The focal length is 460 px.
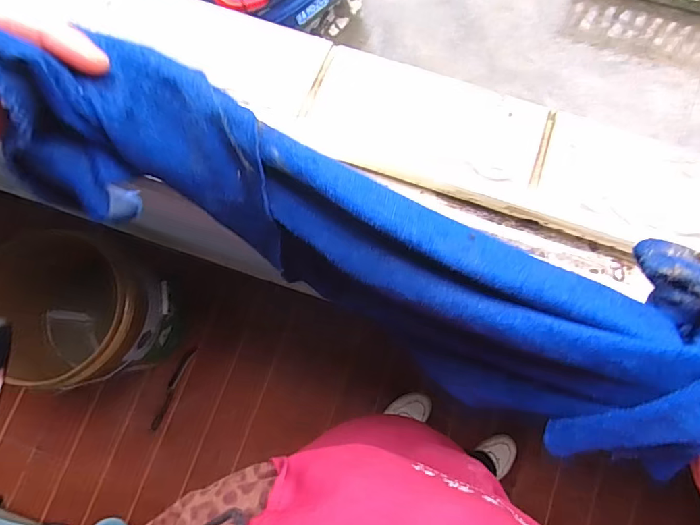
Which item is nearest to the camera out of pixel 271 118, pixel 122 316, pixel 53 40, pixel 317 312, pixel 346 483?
pixel 53 40

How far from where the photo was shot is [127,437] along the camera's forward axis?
128.3 centimetres

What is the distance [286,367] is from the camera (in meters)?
1.253

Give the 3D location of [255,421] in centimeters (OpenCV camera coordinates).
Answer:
(-24.0, 41.6, 125.0)

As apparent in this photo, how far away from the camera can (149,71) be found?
0.215 meters

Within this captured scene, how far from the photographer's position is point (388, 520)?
229mm

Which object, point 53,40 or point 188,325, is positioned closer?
point 53,40

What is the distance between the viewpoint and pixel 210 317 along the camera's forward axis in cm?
129.5

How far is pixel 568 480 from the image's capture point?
3.717 ft

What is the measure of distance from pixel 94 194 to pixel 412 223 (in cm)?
15.5

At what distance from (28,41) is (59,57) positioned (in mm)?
10

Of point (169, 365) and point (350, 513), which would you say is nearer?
point (350, 513)

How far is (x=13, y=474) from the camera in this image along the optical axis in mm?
1270

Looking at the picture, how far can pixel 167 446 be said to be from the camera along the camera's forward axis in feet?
4.182

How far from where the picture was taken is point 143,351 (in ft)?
3.617

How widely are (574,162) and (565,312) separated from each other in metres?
0.210

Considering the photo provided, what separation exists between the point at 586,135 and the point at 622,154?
0.034 meters

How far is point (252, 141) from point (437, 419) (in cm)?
110.5

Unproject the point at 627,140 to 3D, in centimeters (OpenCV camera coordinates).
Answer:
(24.2, -10.6, 37.2)

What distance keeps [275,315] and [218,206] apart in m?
1.024

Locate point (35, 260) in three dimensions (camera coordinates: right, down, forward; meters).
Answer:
(-0.676, -0.006, 1.094)

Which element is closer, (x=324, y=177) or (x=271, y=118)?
(x=324, y=177)

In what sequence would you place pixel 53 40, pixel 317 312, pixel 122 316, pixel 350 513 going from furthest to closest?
1. pixel 317 312
2. pixel 122 316
3. pixel 350 513
4. pixel 53 40
